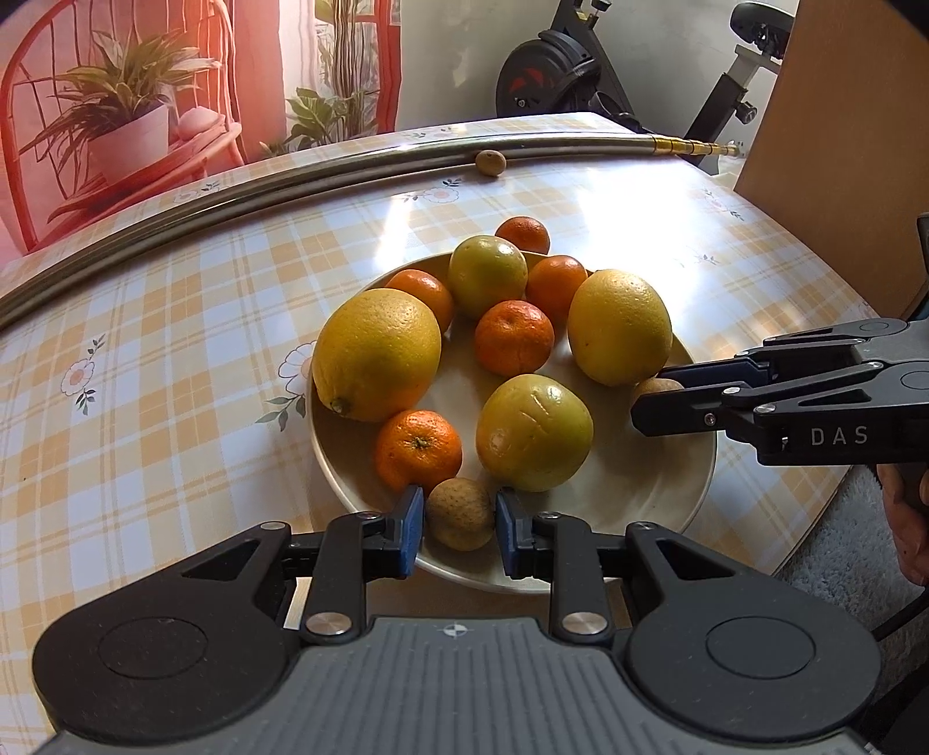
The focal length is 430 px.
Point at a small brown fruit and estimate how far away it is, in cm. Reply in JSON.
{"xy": [461, 514], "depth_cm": 13.9}
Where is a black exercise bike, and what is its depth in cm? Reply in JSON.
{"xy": [575, 65], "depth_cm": 91.4}
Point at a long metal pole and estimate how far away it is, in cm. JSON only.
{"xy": [254, 196], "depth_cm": 30.0}
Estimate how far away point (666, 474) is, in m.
0.18
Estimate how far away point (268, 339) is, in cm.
23.1
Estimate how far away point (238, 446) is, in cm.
18.9
